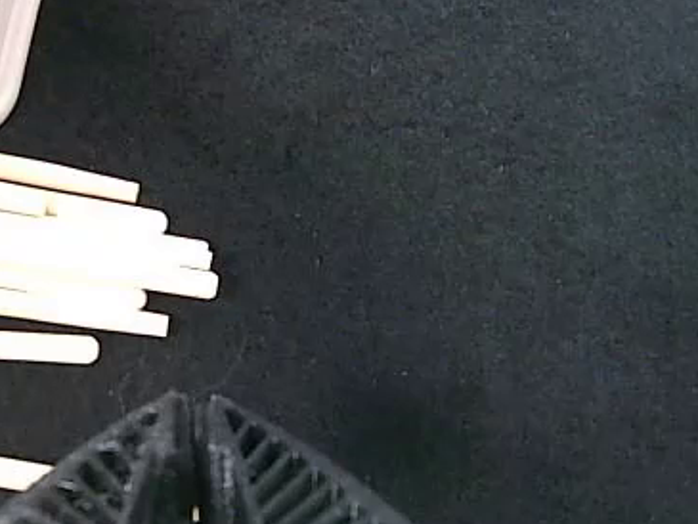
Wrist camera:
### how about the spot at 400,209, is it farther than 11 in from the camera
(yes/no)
No

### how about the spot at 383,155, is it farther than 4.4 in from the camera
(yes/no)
Yes

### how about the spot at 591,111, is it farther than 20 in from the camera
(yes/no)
No

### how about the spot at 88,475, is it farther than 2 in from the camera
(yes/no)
Yes

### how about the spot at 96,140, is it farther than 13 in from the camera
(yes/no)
No

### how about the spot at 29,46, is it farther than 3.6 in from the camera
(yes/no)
Yes

